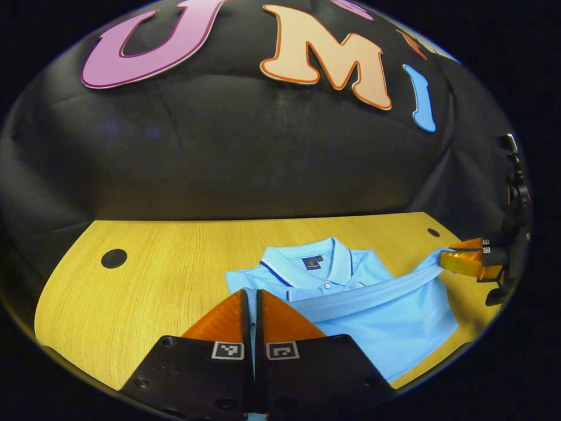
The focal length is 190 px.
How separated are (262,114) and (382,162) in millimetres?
335

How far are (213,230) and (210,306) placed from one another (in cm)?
19.6

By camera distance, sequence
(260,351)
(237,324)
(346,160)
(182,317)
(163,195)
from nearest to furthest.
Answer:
1. (260,351)
2. (237,324)
3. (182,317)
4. (163,195)
5. (346,160)

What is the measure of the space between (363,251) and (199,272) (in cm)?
31.3

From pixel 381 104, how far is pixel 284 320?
0.507 meters

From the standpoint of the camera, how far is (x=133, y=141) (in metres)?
0.233

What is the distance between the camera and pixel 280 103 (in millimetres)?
288

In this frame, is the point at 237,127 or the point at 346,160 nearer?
the point at 237,127

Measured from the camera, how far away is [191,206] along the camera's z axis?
13.76 inches

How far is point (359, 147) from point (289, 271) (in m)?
0.339

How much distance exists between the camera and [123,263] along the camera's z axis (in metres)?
0.220

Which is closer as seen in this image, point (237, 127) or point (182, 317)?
point (182, 317)

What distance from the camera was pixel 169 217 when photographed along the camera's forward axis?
34.8 centimetres

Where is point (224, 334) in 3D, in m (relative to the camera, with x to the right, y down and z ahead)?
(-0.027, 0.074, 0.074)

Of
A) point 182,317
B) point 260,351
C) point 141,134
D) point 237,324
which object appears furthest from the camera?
point 141,134

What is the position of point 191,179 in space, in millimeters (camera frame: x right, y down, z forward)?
(-163, -67, 317)

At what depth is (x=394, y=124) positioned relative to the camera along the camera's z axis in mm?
379

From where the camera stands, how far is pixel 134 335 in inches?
4.63

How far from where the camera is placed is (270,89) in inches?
10.56

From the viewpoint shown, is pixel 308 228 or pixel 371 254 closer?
pixel 371 254

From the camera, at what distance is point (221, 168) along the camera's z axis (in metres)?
0.324

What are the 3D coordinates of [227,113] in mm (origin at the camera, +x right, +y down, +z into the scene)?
(-85, -189, 271)

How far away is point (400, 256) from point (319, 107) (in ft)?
1.301
